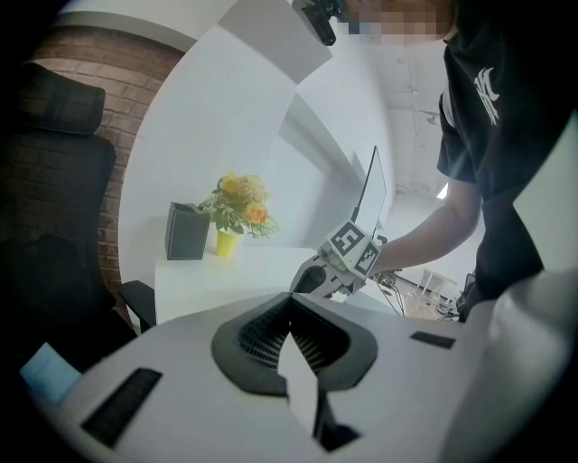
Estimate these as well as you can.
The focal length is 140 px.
1. Estimate the distance from the camera to the spot at pixel (x=361, y=282).
A. 37 centimetres
B. 23 centimetres
B
2. Between the spot at pixel (x=386, y=171) and the spot at pixel (x=169, y=196), how far is it?
A. 135 centimetres
B. 76 centimetres
C. 240 centimetres
C
3. The spot at pixel (x=377, y=265) is how far from the camera?
A. 27 centimetres
B. 54 centimetres
C. 227 centimetres
D. 111 centimetres
A
4. Straight-line distance, the spot at pixel (x=361, y=282) to the spot at pixel (x=377, y=265)?
A. 7 centimetres
B. 5 centimetres
A
5. Which is the closer of the two, the spot at pixel (x=207, y=267) or the spot at pixel (x=386, y=171)?
A. the spot at pixel (x=386, y=171)
B. the spot at pixel (x=207, y=267)
B
6. Roughly how far is the spot at pixel (x=342, y=113) from the spot at pixel (x=207, y=267) in the actual scene?
A. 64 centimetres
B. 29 centimetres
C. 43 centimetres
D. 96 centimetres
D
